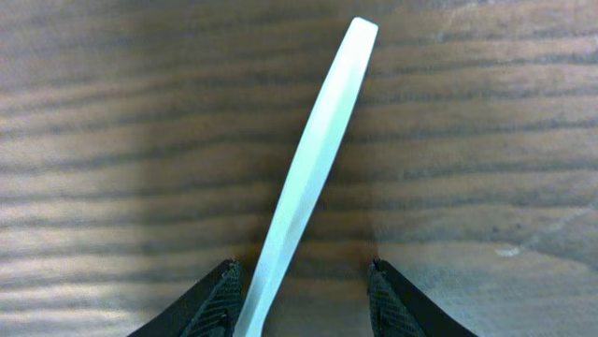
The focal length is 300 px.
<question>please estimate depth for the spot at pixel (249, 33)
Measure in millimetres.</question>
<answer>97</answer>
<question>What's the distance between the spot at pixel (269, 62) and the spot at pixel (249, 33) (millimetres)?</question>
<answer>11</answer>
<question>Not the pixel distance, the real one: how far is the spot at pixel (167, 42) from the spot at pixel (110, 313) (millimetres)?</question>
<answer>94</answer>
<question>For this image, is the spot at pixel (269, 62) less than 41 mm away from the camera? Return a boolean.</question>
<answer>False</answer>
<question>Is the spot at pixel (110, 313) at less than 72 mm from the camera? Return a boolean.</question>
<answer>False</answer>
